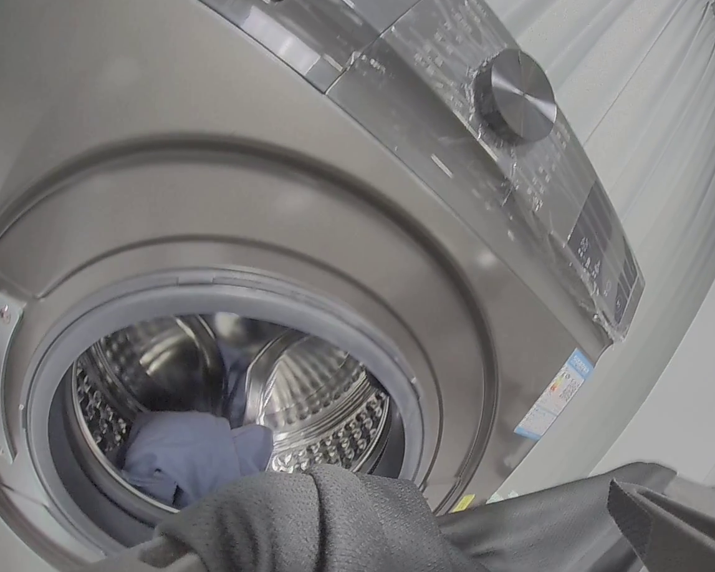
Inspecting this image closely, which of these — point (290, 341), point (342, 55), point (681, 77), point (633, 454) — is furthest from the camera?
point (633, 454)

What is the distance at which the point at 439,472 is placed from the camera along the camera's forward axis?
28.0 centimetres

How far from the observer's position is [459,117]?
163 mm

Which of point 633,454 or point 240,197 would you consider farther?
point 633,454

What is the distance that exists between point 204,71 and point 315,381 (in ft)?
1.57

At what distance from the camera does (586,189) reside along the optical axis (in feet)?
0.70

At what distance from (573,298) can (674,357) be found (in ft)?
7.80

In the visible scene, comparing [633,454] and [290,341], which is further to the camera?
[633,454]

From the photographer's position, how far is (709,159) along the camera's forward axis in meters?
1.02

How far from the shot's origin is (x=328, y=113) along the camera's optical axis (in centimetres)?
15.7

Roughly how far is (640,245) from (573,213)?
4.306ft

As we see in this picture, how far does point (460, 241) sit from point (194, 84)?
0.17 metres

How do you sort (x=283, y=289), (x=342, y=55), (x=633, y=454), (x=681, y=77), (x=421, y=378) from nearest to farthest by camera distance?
(x=342, y=55)
(x=283, y=289)
(x=421, y=378)
(x=681, y=77)
(x=633, y=454)

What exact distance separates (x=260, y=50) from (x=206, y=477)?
411 mm

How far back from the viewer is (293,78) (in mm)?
148

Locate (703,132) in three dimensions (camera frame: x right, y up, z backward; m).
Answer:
(1.636, 0.872, -0.943)

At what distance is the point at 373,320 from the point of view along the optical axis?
21.3cm

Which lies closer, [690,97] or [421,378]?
[421,378]

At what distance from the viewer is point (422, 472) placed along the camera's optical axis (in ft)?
0.90

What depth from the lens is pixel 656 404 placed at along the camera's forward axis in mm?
1462

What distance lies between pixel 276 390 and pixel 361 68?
0.48 metres

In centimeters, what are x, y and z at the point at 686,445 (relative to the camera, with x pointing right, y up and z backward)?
(203.4, -99.5, -118.3)

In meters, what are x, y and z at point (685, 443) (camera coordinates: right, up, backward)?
(2.033, -0.988, -1.190)
